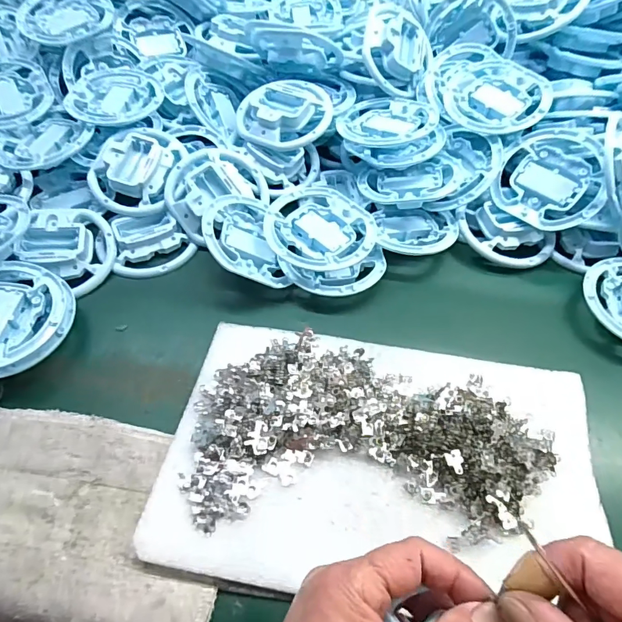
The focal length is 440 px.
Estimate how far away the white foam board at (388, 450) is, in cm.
31.2
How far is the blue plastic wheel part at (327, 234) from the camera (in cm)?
41.6
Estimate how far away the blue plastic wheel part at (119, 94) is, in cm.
48.8
